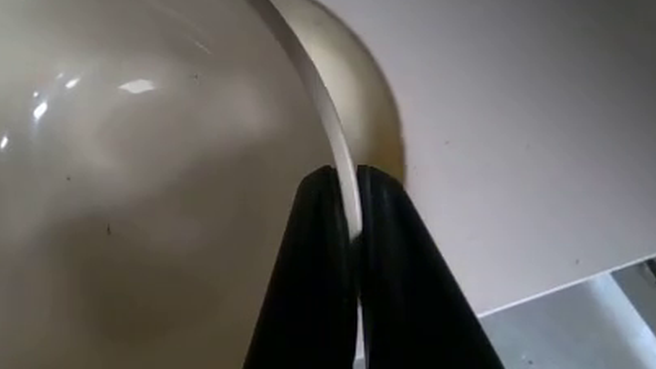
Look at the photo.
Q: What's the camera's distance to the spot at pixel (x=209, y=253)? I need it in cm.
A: 20.0
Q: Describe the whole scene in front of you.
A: Two black gripper fingers straddle the thin rim of a large, glossy, pale bowl-like object on the left. A plain pale surface lies to the right, with a yellowish-brown shaded area beside the rim. A greyish area shows past the pale surface's edge at the lower right.
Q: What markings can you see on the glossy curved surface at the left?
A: A few tiny dark specks
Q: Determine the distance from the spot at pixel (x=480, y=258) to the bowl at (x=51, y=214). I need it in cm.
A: 17.0
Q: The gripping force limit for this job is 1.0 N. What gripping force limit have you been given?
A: The gripping force limit is 1.0 N.
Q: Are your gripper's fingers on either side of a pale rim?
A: Yes, one finger is on each side of the rim.
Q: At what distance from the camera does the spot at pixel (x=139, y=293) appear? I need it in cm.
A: 20.2
